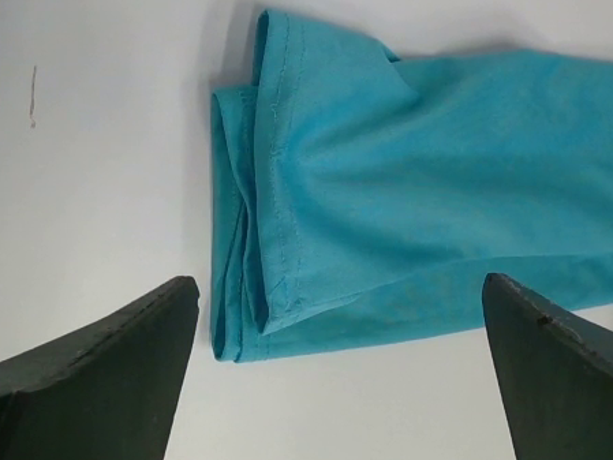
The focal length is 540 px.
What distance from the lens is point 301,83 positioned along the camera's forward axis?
25.0cm

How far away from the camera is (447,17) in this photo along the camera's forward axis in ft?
0.95

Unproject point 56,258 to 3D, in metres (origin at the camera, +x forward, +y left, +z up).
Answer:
(0.243, 0.110, -0.013)

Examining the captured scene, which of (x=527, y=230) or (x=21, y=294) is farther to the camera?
(x=527, y=230)

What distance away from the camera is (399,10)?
27.7 centimetres

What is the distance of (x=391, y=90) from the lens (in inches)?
10.72

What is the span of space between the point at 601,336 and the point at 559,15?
0.30 metres

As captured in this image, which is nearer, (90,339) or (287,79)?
(90,339)

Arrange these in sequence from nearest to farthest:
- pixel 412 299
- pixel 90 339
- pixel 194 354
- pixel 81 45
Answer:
pixel 90 339 → pixel 81 45 → pixel 194 354 → pixel 412 299

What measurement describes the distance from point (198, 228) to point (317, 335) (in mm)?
91

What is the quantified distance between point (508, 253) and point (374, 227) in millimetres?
116

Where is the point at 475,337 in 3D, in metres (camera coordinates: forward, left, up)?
(0.371, -0.120, -0.076)

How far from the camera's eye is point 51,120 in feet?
0.74

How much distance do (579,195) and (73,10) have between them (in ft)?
1.03

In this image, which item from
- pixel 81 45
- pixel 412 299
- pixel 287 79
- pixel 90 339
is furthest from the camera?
pixel 412 299

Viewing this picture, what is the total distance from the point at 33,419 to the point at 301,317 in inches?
7.74

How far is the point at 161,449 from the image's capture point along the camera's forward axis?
0.407ft

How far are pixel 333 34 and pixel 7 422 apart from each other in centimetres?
22.6

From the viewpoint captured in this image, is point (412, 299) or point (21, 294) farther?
point (412, 299)

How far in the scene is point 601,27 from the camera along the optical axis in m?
0.34

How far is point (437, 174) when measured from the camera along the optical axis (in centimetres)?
28.6

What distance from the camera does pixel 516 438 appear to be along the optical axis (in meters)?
0.12

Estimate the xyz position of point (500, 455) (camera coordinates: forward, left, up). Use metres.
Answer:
(0.421, -0.157, -0.182)
